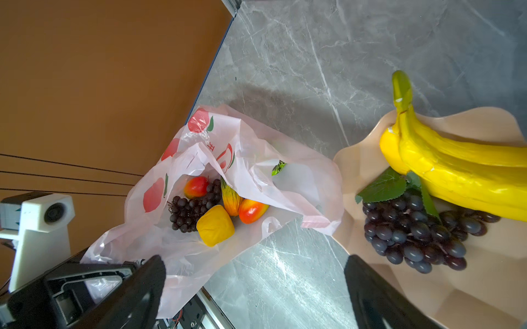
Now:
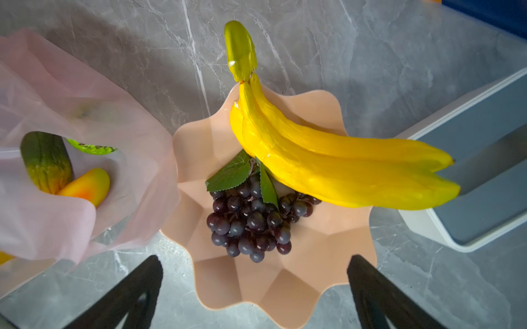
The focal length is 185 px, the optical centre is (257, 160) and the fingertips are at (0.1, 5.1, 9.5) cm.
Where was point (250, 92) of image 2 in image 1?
[408, 118]
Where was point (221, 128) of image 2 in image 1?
[368, 151]
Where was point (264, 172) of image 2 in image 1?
[423, 186]
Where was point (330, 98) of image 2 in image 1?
[500, 113]
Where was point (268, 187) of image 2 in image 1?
[428, 201]
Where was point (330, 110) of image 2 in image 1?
[500, 125]
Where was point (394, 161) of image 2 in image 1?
out of view
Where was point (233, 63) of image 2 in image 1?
[400, 99]
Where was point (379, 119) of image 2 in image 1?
out of view
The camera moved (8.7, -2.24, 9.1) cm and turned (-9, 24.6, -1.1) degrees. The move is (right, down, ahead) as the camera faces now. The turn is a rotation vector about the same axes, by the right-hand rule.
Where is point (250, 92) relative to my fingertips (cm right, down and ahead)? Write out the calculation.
Match in image 1: (408, 118)
Lens distortion: small
Corrected for the turn = (408, 118) rotated by (9, -24.6, 1.1) degrees = (309, 100)
Disparity in x = 309 - 250 = 59 px
Pixels from centre = 309 - 257 = 52 px
Depth = (focal length · move right - pixels from centre · move ahead) / disparity = (185 · 8.7 - 52 · 9.1) / 59 = (1609.5 - 473.2) / 59 = 1136.3 / 59 = 19.3 cm
Right of the camera ≈ -0.8 cm
Down from the camera ≈ -6.6 cm
From the fingertips = (right, down, depth) - fingertips = (-0.8, -6.6, 19.3) - (0.1, 5.1, 9.5) = (-0.9, -11.7, 9.8) cm
If I closed now, would that point be between the fingertips? no
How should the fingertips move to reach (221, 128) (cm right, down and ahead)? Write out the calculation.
Match in image 1: (368, 151)
Lens distortion: small
Corrected for the turn = (368, 151) rotated by (9, -24.6, 1.1) degrees = (279, 126)
Disparity in x = 279 - 221 = 58 px
Pixels from centre = 279 - 257 = 22 px
Depth = (focal length · move right - pixels from centre · move ahead) / disparity = (185 · 8.7 - 22 · 9.1) / 58 = (1609.5 - 200.2) / 58 = 1409.3 / 58 = 24.3 cm
Right of the camera ≈ -4.8 cm
Down from the camera ≈ -3.9 cm
From the fingertips = (right, down, depth) - fingertips = (-4.8, -3.9, 24.3) - (0.1, 5.1, 9.5) = (-4.9, -9.0, 14.8) cm
If I closed now, would that point be between the fingertips? no
